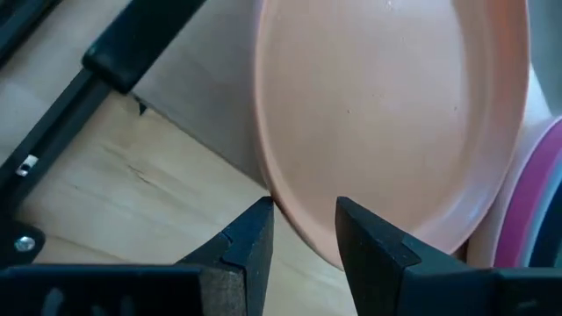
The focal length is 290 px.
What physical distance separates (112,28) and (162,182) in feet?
0.64

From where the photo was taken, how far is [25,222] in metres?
0.20

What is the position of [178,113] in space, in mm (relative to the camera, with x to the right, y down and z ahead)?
(-36, -16, 99)

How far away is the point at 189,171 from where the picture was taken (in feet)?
0.82

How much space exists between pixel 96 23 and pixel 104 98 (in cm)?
5.3

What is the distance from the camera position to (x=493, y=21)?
0.17m

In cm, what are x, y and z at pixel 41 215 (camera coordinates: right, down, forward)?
(-17.3, 3.9, 20.2)

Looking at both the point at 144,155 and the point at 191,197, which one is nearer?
the point at 144,155

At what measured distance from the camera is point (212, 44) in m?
0.10

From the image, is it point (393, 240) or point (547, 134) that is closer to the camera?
point (393, 240)

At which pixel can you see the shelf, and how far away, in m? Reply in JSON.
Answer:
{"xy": [198, 105], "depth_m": 0.103}

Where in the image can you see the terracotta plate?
[395,115]

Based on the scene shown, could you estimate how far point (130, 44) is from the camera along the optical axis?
2.51 inches

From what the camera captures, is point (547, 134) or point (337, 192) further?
point (547, 134)

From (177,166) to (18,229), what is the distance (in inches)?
4.28

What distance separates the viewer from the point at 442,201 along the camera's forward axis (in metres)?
0.17

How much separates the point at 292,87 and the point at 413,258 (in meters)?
0.08

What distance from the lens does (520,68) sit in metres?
0.17

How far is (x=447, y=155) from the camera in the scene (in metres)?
0.17
